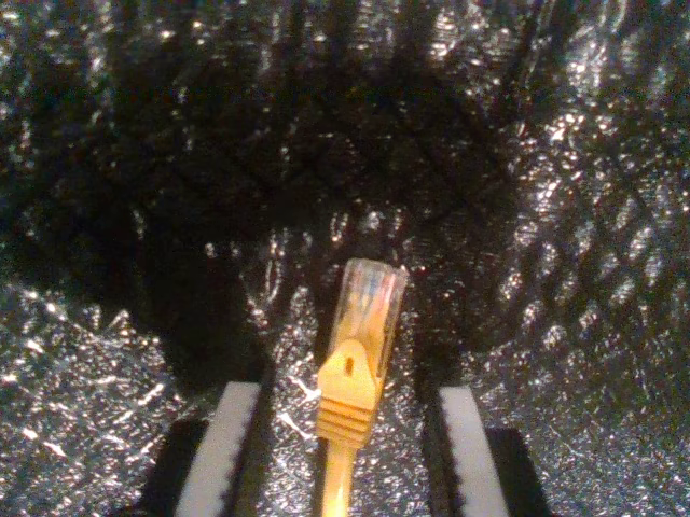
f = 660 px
In this picture, how far from the camera is the surface at (536, 307)? I need it in inches. No need to be exact.
5
At what distance from the camera does the surface at (77, 153) appear? I need it in inches. No need to be exact.
4
Depth estimate for the surface at (352, 18), please. I need it in inches. No need to be exact.
4
Could you estimate how far the surface at (244, 256) is from the camera? I need it in inches. No need to be exact.
5
